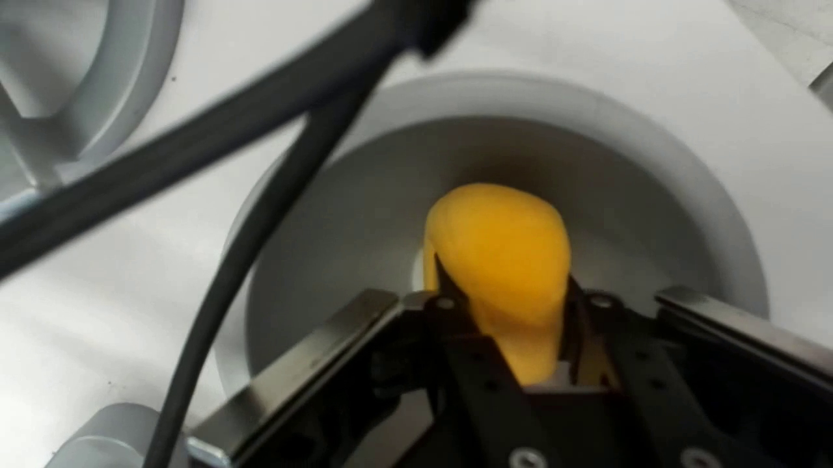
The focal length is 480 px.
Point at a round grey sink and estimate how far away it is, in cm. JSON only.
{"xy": [638, 194], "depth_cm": 13.2}
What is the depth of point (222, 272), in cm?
14.8
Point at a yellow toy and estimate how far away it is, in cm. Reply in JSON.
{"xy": [501, 234], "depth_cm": 13.1}
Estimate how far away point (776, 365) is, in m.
0.10
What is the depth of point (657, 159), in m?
0.13
